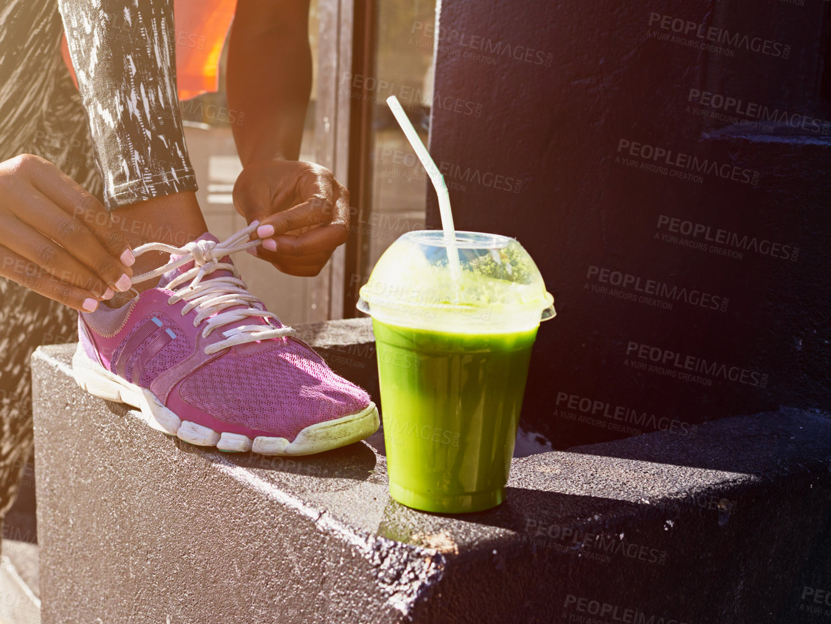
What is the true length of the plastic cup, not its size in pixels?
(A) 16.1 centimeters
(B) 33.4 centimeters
A
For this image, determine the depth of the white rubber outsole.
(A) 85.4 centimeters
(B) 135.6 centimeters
A
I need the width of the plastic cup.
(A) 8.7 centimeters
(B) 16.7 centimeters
A
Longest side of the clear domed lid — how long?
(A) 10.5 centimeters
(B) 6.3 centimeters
A
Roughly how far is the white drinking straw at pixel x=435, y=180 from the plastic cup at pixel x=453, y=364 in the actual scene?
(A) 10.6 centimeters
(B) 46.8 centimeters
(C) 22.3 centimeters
A
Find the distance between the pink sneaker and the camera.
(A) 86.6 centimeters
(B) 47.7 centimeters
A
